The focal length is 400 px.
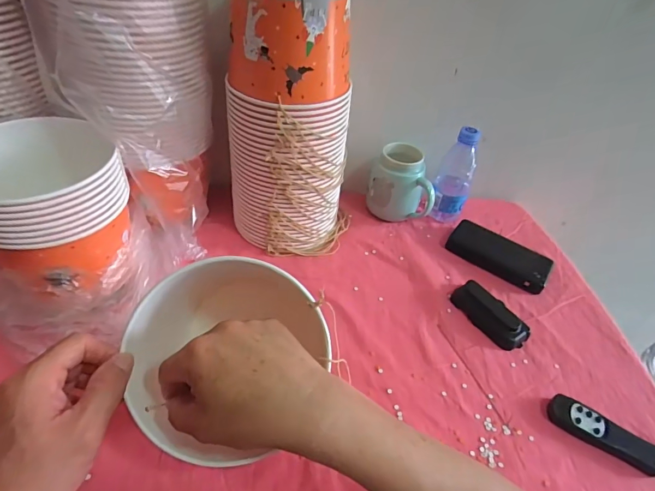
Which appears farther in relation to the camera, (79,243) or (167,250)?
(167,250)

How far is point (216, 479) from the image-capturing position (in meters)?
0.389

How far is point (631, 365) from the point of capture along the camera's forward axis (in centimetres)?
52.9

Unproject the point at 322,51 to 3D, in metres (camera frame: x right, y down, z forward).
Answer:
(-0.005, -0.216, 0.451)

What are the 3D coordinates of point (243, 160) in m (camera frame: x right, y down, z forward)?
(-0.114, -0.116, 0.551)

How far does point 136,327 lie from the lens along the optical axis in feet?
1.066

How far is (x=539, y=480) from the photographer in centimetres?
41.8

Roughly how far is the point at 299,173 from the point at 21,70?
1.103 feet

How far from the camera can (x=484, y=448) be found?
17.15 inches

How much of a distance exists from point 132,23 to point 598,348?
0.674 m

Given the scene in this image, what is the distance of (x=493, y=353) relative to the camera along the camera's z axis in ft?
1.727

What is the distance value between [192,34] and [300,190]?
0.219 meters

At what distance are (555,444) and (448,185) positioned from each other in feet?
1.346

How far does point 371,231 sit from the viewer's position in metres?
0.671

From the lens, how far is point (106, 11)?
37.1cm

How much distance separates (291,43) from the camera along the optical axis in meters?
0.432

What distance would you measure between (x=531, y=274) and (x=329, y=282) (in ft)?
1.017

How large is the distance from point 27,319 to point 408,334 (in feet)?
1.471

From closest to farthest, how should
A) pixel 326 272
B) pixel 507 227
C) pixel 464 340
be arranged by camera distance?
1. pixel 464 340
2. pixel 326 272
3. pixel 507 227

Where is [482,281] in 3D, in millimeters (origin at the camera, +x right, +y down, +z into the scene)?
(235, 55, 614)

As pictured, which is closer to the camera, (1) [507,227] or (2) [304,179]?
(2) [304,179]

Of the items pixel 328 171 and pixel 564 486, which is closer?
pixel 564 486

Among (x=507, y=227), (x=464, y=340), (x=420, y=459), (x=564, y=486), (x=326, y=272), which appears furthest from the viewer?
(x=507, y=227)
